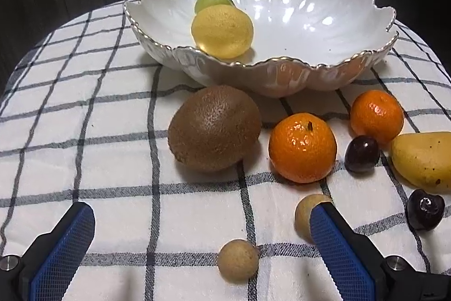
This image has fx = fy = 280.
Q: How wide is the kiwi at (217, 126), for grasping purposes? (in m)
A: 0.060
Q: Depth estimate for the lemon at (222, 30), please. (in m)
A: 0.247
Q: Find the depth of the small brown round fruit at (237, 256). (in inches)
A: 5.3
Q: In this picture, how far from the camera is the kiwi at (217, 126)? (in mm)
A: 170
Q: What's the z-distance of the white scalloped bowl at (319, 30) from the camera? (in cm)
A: 31.8
